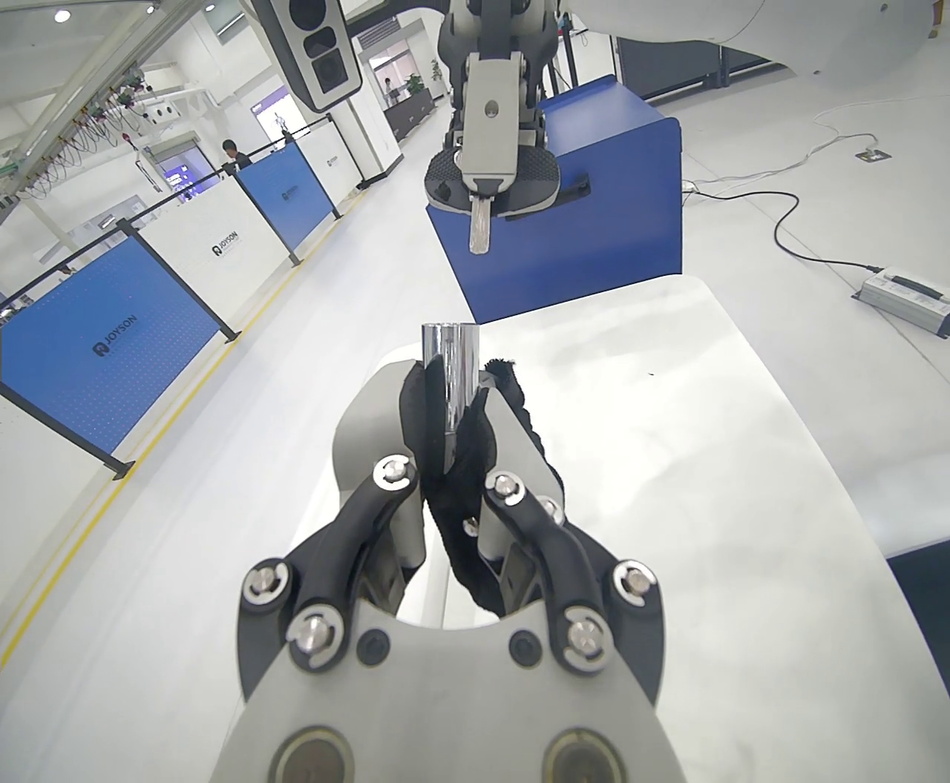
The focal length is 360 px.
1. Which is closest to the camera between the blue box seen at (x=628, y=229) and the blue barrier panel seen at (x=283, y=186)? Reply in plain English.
Out of the blue box seen at (x=628, y=229) and the blue barrier panel seen at (x=283, y=186), closest to the camera is the blue box.
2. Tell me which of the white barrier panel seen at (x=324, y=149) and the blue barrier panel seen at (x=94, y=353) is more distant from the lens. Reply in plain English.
Looking at the white barrier panel seen at (x=324, y=149) and the blue barrier panel seen at (x=94, y=353), the one further back is the white barrier panel.
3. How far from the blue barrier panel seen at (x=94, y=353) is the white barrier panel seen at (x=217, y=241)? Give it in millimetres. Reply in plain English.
The vector from the white barrier panel seen at (x=217, y=241) to the blue barrier panel seen at (x=94, y=353) has a length of 1565 millimetres.
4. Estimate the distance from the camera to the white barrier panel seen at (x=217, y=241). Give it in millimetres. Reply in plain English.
The white barrier panel seen at (x=217, y=241) has a depth from the camera of 3281 millimetres.
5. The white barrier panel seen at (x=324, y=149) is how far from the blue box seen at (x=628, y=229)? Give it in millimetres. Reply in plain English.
The estimated distance from the white barrier panel seen at (x=324, y=149) to the blue box seen at (x=628, y=229) is 5939 millimetres.
